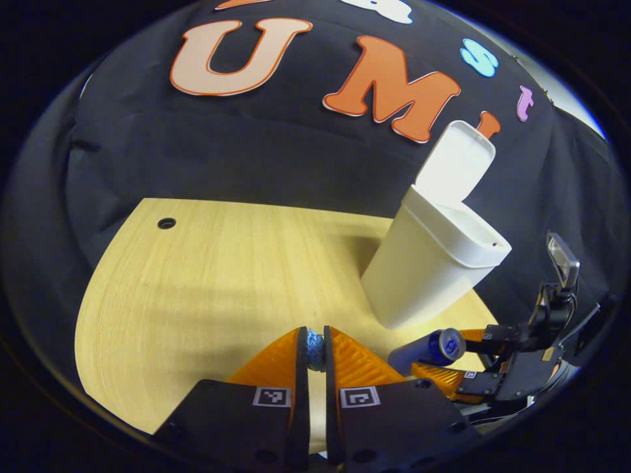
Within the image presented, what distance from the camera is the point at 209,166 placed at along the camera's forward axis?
1.635ft

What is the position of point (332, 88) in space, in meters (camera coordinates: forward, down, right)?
(0.402, -0.422, 0.044)

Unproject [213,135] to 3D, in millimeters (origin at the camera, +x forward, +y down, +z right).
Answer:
(432, -295, -259)

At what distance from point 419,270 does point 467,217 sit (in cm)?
25.4

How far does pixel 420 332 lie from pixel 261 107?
2.382 ft

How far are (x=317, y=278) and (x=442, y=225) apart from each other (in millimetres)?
302

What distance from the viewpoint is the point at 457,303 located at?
0.525 metres

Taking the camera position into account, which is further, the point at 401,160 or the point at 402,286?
the point at 401,160

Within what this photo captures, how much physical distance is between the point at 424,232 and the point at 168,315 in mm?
475

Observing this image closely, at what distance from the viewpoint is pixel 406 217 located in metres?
0.377

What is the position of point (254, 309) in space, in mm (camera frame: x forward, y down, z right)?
(357, 152, -114)

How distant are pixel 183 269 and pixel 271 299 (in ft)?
0.656

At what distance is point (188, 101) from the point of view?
1.095 ft

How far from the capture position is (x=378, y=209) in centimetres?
77.0

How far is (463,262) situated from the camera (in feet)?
0.877

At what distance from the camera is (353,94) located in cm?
41.9

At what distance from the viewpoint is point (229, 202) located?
2.011 feet

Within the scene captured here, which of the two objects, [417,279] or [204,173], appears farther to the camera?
[204,173]

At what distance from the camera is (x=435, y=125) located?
19.85 inches

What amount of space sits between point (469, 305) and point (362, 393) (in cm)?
71.0

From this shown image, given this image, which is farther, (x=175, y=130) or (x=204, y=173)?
(x=204, y=173)

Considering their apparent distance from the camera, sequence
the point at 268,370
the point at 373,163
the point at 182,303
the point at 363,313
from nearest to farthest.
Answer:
the point at 268,370
the point at 182,303
the point at 363,313
the point at 373,163

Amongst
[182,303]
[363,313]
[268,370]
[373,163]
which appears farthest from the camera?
[373,163]
